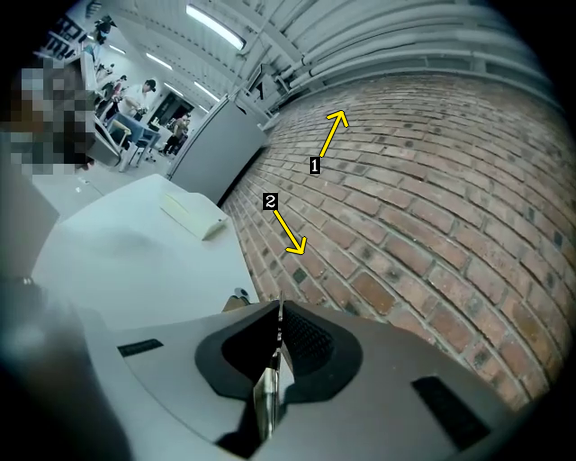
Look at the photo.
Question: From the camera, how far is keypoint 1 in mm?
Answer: About 680 mm.

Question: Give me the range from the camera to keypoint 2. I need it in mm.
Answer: About 455 mm.

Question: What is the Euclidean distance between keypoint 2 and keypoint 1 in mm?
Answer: About 939 mm.

